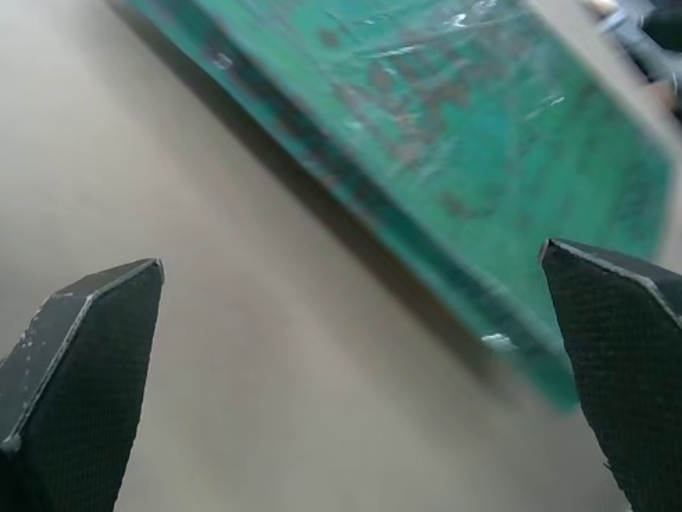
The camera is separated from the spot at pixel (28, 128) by 14.0 centimetres.
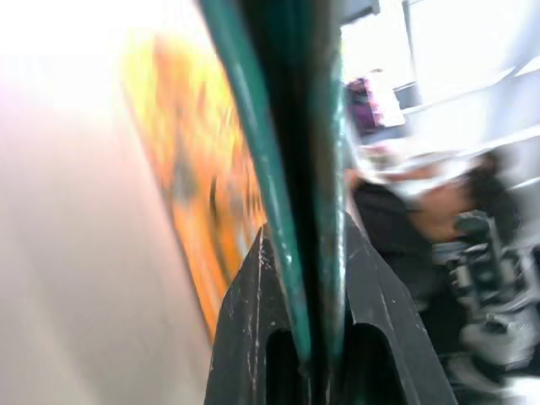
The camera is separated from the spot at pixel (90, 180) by 13.6 centimetres.
